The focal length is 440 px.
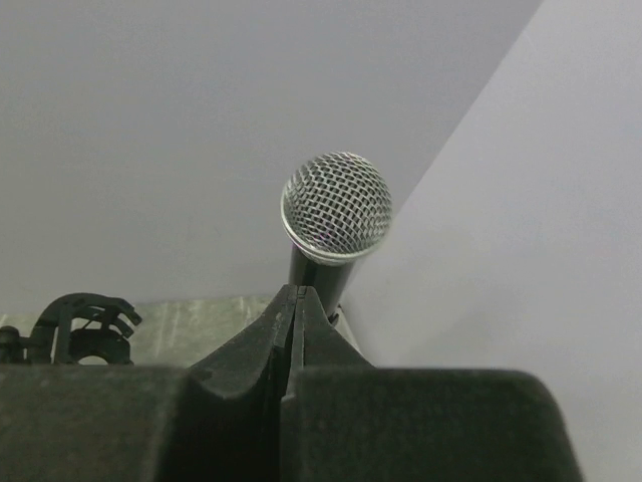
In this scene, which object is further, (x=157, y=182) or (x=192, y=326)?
(x=192, y=326)

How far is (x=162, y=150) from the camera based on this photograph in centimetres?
45.3

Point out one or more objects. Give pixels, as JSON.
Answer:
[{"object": "microphone", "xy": [337, 206]}]

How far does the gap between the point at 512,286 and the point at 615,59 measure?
0.254 meters

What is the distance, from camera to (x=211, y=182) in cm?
50.9

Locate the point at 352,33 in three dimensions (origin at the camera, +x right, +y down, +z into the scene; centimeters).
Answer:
(3.1, -20.6, 43.0)

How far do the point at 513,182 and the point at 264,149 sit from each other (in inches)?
11.53

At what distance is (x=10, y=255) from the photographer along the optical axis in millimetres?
478

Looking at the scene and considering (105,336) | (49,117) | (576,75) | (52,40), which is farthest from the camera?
(576,75)

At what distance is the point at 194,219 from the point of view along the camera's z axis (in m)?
0.544

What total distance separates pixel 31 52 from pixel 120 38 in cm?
6.9

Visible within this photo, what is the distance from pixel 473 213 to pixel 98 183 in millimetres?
445

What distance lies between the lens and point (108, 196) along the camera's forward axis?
0.471 m

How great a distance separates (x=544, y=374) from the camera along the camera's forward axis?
48.2 centimetres

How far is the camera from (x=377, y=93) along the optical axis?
0.498m

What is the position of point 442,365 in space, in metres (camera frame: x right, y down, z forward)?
(0.169, 0.172, 0.608)

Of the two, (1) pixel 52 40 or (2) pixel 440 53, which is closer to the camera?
(1) pixel 52 40

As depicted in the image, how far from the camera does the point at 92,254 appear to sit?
1.711 ft
